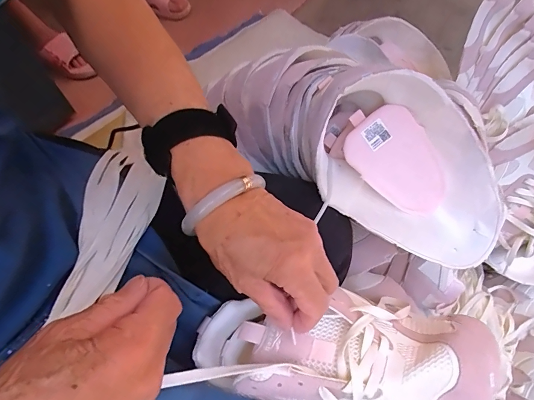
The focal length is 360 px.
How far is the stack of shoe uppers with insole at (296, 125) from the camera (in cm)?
36.7
